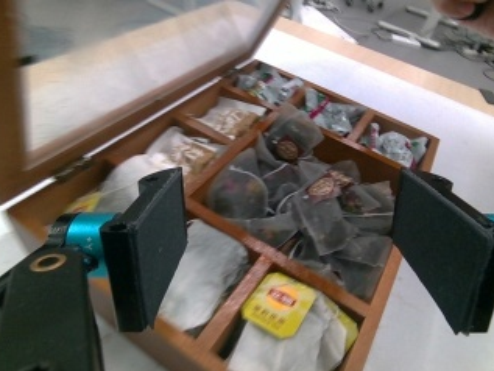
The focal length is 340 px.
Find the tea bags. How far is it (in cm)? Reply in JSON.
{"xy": [304, 206], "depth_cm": 20.7}
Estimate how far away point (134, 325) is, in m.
0.078
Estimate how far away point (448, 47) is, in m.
2.722
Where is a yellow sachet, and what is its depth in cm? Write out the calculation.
Position in the image: (279, 304)
Edges: (256, 290), (302, 318)
Size in pixels = sqrt((302 - 256)^2 + (318 - 290)^2) = 54 px
Physical size: about 2.7 cm
Distance = focal length * physical size / size in pixels = 340 * 2.7 / 54 = 17.0 cm
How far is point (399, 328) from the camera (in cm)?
22.2
